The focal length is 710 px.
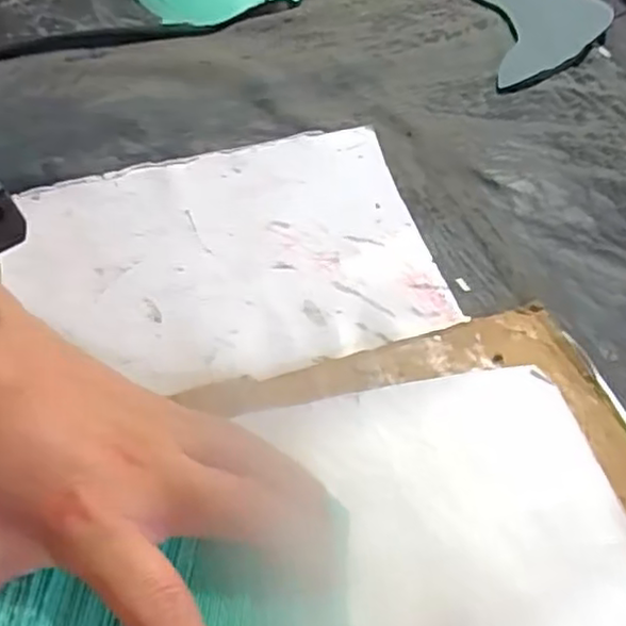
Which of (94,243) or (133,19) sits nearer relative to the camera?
(94,243)

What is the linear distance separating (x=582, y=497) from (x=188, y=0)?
481 mm

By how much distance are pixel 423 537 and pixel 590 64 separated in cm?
40.8

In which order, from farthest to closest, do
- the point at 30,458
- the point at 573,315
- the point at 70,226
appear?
1. the point at 70,226
2. the point at 573,315
3. the point at 30,458

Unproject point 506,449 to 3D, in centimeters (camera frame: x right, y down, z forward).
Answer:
(9.5, 6.7, 34.9)

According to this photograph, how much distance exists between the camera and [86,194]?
46.8 cm

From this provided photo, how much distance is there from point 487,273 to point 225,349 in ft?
0.545

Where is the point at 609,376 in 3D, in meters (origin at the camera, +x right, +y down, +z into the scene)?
(0.164, 0.035, 0.390)

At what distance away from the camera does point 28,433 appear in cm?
25.0

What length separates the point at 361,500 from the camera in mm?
335

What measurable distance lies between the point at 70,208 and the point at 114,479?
261mm

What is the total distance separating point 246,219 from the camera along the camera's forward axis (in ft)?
1.506

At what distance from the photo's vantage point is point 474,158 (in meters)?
0.486

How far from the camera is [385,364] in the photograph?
0.387m

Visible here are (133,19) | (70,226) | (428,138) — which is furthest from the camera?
(133,19)

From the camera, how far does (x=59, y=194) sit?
0.467 meters

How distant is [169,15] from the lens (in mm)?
584

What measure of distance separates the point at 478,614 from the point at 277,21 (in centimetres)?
46.1

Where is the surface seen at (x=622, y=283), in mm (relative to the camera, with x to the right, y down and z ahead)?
(187, -18, 424)

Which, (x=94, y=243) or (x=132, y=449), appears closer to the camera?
(x=132, y=449)

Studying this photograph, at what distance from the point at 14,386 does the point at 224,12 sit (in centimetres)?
41.9

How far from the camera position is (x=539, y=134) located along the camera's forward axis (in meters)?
0.502

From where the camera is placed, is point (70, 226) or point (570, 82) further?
point (570, 82)
